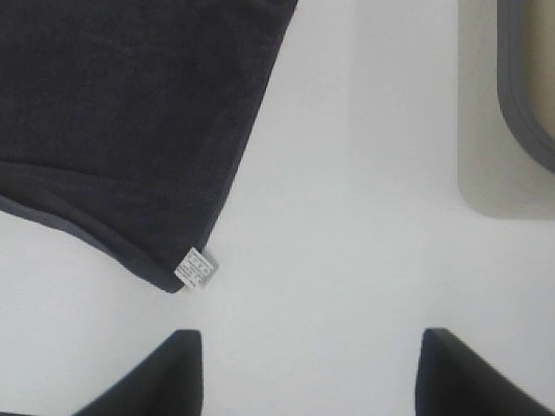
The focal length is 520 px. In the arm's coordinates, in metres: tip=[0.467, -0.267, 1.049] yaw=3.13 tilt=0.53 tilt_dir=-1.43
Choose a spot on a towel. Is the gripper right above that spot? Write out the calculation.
Towel: at (112, 115)
Spot straight below the gripper: (331, 330)
Gap right in the picture ≈ -0.188 m
Gap up in the picture ≈ 0.181 m
Picture right, in the arm's axes = (cos(yaw), sin(yaw)) = (cos(3.13), sin(3.13)) = (-1.000, 0.012)
Picture up, in the arm's axes = (-sin(yaw), cos(yaw)) = (-0.012, -1.000)
Move = gap right × picture right + gap up × picture up = -0.188 × (-1.000, 0.012) + 0.181 × (-0.012, -1.000) = (0.186, -0.183) m
Target = tip + move = (0.467, -0.267) + (0.186, -0.183) = (0.653, -0.450) m
Distance to move = √(0.186² + (-0.183)²) = 0.261 m
Lined up (within 0.02 m)? 0.261 ≥ 0.02, so no
